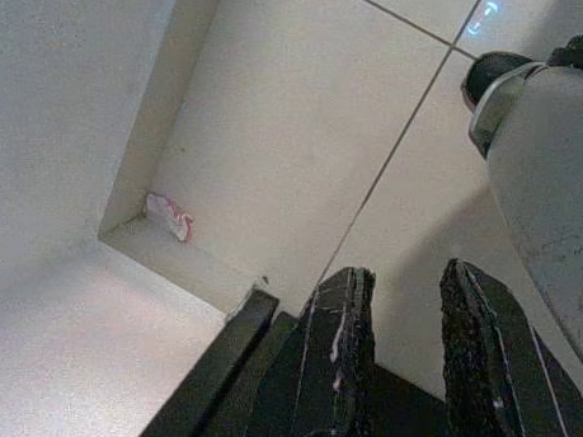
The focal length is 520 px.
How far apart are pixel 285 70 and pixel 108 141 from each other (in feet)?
0.719

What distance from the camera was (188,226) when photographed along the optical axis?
2.365 ft

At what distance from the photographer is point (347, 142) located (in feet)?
2.045

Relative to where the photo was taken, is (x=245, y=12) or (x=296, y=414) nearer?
(x=296, y=414)

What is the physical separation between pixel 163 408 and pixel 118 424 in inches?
1.53

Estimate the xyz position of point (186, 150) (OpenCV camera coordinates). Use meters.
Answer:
(-0.139, -0.091, 0.692)

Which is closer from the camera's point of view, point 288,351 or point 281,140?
point 288,351

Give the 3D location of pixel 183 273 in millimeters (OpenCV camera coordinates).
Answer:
(-141, 72, 692)

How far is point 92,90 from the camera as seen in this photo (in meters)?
0.488

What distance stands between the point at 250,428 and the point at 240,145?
609 mm

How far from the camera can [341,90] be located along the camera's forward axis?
0.608 m

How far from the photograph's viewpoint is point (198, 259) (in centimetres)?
71.6

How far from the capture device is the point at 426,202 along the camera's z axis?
621 mm

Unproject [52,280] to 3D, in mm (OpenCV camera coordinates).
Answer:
(-257, 66, 579)

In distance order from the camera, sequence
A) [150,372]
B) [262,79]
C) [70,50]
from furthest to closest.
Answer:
1. [262,79]
2. [150,372]
3. [70,50]

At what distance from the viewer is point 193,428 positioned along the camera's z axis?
0.481 m

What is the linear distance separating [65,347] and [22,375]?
48 mm

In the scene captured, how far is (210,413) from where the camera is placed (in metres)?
0.515

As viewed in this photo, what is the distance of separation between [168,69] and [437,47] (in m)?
0.307

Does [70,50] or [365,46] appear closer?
[70,50]

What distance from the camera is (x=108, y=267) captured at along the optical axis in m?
0.638

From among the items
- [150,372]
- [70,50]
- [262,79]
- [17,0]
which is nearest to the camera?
[17,0]

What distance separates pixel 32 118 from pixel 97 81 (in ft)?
0.251
